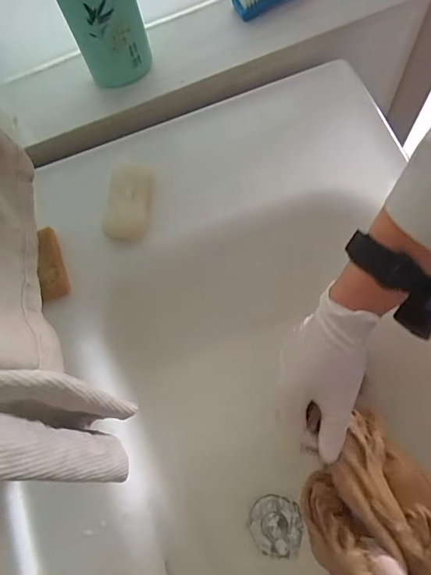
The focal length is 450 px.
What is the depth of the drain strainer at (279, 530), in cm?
50.4
